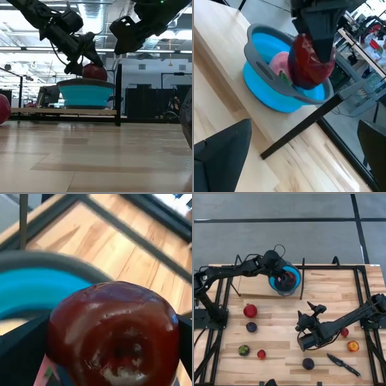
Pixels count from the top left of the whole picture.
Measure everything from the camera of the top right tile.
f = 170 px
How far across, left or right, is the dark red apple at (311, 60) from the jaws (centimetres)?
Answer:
1.9 centimetres to the right
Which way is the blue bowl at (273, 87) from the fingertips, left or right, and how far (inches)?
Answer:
1.2 inches to the left
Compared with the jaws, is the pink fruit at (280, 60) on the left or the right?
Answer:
left
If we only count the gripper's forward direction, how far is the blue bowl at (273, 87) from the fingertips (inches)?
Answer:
about 4.5 inches
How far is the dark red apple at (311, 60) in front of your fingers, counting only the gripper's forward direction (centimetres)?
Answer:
about 14.9 centimetres
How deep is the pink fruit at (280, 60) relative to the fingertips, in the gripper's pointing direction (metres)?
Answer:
about 0.218 metres
